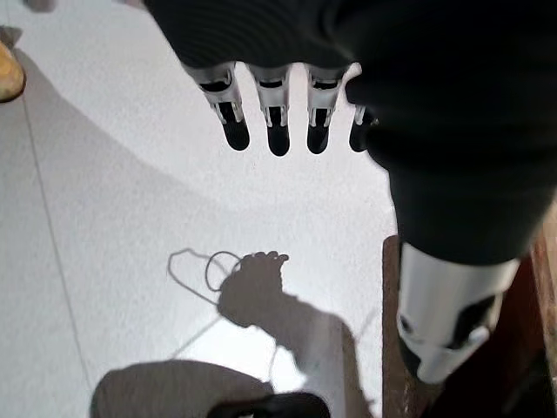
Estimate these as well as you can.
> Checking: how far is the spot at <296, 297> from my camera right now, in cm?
The depth is 51.1 centimeters.
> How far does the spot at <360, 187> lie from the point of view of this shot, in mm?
Close to 626 millimeters.
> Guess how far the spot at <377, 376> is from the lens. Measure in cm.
Close to 48.6 centimeters.
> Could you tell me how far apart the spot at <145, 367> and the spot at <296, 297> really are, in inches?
Around 10.6 inches, point to point.
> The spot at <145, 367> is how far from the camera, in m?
That's 0.435 meters.
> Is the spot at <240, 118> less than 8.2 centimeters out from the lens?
No.
